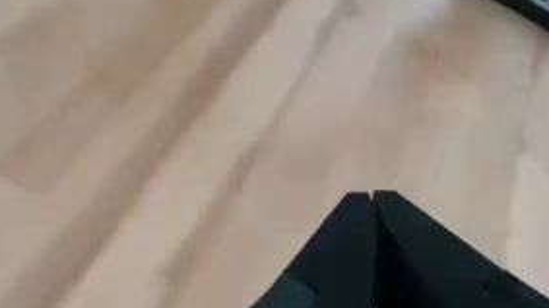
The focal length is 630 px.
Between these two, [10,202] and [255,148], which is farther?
[255,148]

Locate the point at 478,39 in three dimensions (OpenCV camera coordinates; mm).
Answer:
(197, -111, 594)

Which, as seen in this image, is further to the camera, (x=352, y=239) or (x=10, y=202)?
(x=10, y=202)

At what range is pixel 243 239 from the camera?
383 millimetres

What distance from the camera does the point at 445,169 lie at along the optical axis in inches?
18.66

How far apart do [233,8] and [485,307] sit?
1.521 feet

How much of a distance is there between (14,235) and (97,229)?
0.042 m

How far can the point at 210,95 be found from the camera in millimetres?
443

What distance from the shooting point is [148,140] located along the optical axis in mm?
403

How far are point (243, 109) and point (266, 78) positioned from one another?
3.9 cm

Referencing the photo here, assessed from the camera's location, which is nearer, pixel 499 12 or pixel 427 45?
pixel 427 45

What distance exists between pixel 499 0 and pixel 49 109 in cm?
47.4

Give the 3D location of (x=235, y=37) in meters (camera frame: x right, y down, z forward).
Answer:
(-0.030, -0.091, 0.486)

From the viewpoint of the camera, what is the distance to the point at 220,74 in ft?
1.499

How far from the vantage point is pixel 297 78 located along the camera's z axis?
48.1cm

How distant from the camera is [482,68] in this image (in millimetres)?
568

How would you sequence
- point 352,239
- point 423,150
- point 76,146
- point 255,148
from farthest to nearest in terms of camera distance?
point 423,150
point 255,148
point 76,146
point 352,239

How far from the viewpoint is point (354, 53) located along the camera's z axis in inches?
20.55

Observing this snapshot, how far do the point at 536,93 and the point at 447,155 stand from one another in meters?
0.153

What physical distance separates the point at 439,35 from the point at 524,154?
13.7cm

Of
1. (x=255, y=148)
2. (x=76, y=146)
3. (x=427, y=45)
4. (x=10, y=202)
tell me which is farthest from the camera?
(x=427, y=45)

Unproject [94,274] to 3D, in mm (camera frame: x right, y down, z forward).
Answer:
(-94, 63, 342)

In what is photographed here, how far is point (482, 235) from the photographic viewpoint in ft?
1.464
